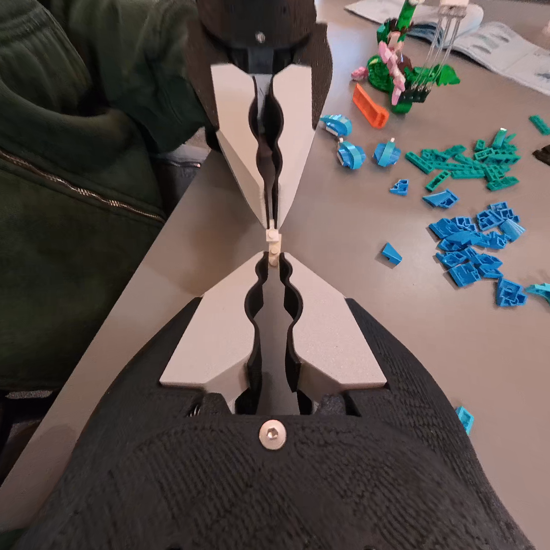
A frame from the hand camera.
### depth of the spot at pixel [160, 391]
[centimetres]
6.3

### distance from camera to the spot at pixel [445, 69]? [centimetres]
23.7

### the depth at the spot at pixel [127, 27]? [centimetres]
21.1

### the spot at pixel [354, 476] vs the spot at pixel [173, 86], which is further away
spot at pixel [173, 86]

